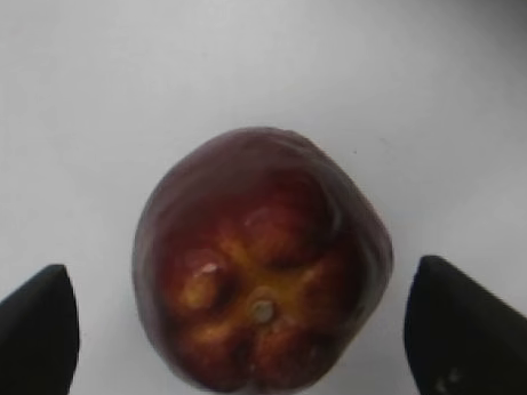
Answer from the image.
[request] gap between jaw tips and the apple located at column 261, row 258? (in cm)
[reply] approximately 1.5 cm
